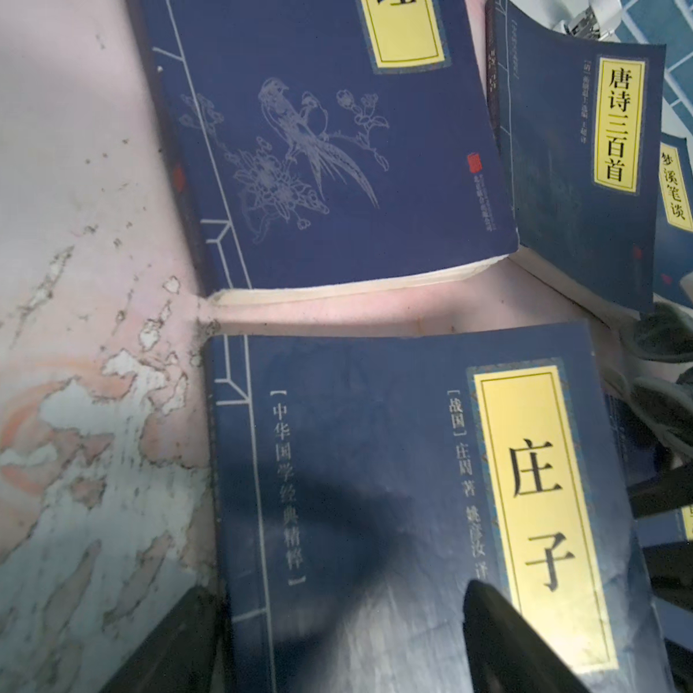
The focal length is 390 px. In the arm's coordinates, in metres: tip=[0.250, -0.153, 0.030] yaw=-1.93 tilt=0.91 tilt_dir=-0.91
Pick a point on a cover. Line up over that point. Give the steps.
Cover: at (397, 449)
Spot straight below the gripper: (335, 588)
Offset right in the picture ~ 0.017 m
Offset up in the picture ~ 0.032 m
Picture right, in the arm's axes = (cos(yaw), sin(yaw)) = (cos(-1.93), sin(-1.93)) = (-0.352, -0.936)
Picture up, in the arm's axes = (-sin(yaw), cos(yaw)) = (0.936, -0.352)
Move = offset right * picture right + offset up * picture up = 0.017 * (-0.352, -0.936) + 0.032 * (0.936, -0.352) = (0.024, -0.027) m
New position = tip + move = (0.250, -0.153) + (0.024, -0.027) = (0.274, -0.180) m
Length of the move = sqrt(0.024**2 + (-0.027)**2) = 0.036 m
Lined up before the move (within 0.02 m)? 0.036 >= 0.02, so no
